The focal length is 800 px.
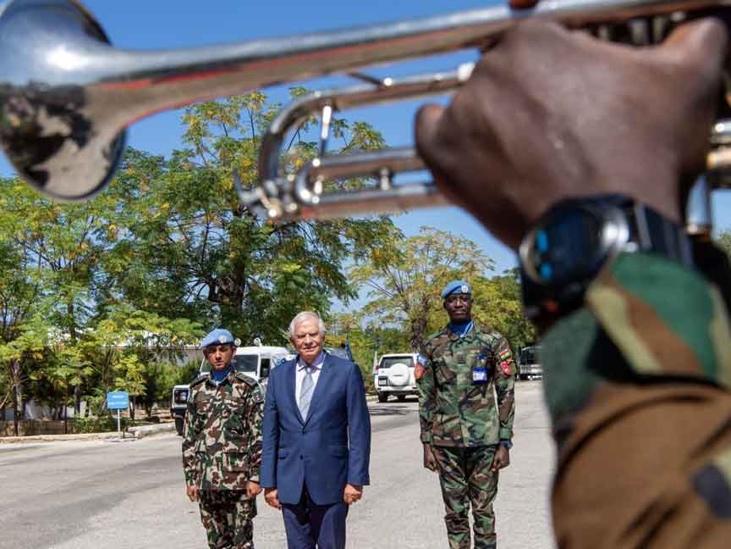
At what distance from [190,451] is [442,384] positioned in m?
1.89

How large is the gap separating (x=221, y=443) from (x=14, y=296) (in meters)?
16.9

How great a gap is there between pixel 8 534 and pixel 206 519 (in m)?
3.12

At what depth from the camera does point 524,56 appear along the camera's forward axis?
2.80ft

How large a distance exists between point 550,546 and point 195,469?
273cm

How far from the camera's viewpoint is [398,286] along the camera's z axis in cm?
4057

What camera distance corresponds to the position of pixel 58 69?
152 cm

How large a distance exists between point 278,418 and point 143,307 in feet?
59.0

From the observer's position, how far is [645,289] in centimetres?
66

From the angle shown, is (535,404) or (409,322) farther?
(409,322)

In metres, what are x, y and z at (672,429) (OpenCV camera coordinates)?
(0.24, 0.12, 0.62)

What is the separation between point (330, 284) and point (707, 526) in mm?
22387

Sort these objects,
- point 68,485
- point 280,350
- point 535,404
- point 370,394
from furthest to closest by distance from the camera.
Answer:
1. point 370,394
2. point 535,404
3. point 280,350
4. point 68,485

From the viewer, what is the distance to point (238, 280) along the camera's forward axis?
74.5 ft

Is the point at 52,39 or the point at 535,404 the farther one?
the point at 535,404

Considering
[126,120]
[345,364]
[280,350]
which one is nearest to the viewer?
[126,120]

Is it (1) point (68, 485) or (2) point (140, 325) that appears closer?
(1) point (68, 485)

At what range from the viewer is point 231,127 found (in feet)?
72.7

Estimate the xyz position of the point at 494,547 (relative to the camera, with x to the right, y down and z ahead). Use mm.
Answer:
(914, 1932, 5669)

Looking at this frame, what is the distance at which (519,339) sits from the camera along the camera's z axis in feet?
182

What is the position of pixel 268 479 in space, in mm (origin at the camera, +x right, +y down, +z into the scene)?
(-625, 1324, 5191)

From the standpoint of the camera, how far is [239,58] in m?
1.32

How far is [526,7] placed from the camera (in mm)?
1007
